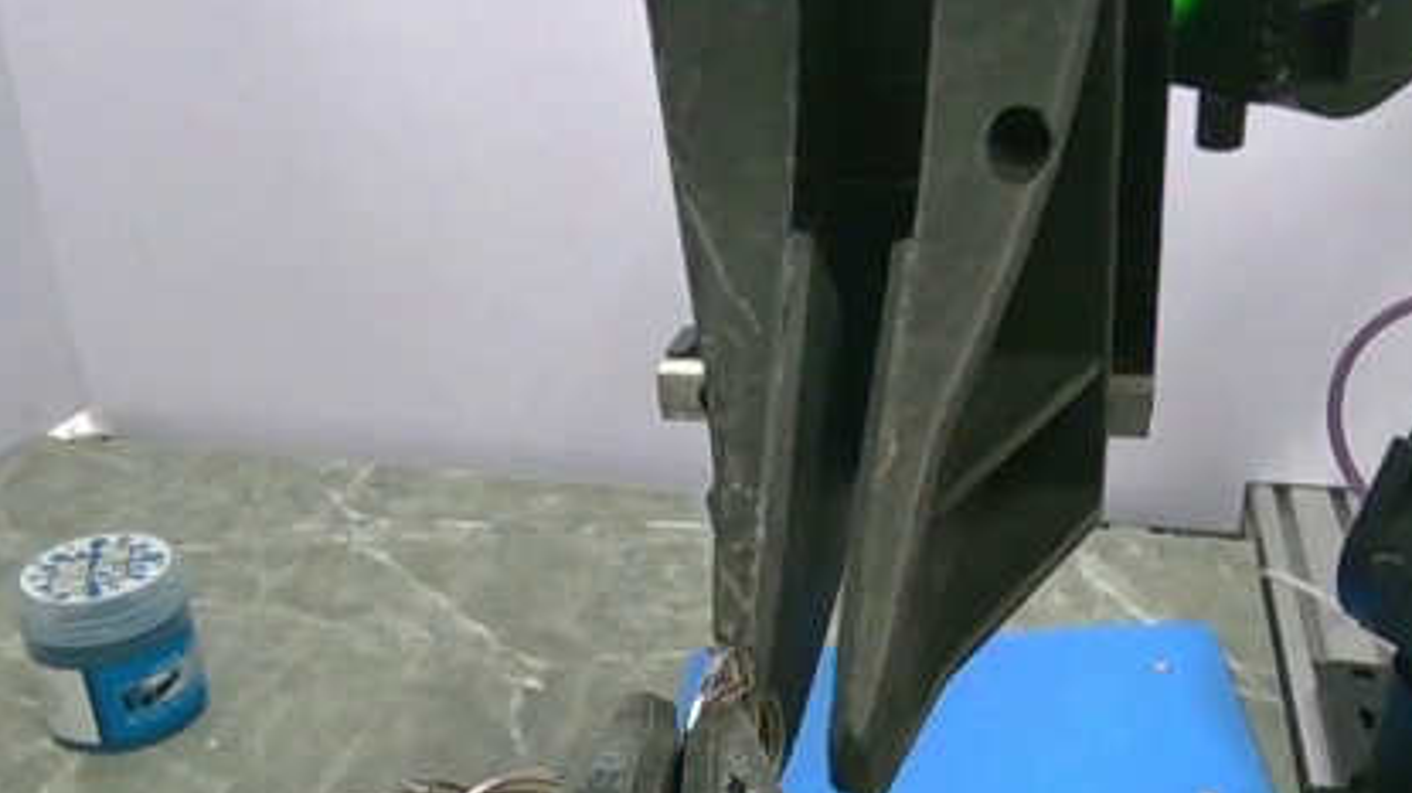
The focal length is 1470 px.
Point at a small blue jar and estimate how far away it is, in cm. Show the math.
Pixel: (100, 590)
Endpoints: (91, 535), (130, 750)
Span in pixels = sqrt((130 - 91)^2 + (750 - 535)^2) = 219 px
Physical span: about 8.9 cm
Distance from the camera = focal length * physical span / span in pixels = 1470 * 8.9 / 219 = 59.7 cm
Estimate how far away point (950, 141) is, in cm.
17.8
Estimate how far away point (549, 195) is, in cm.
80.3
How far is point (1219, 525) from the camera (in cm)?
82.1
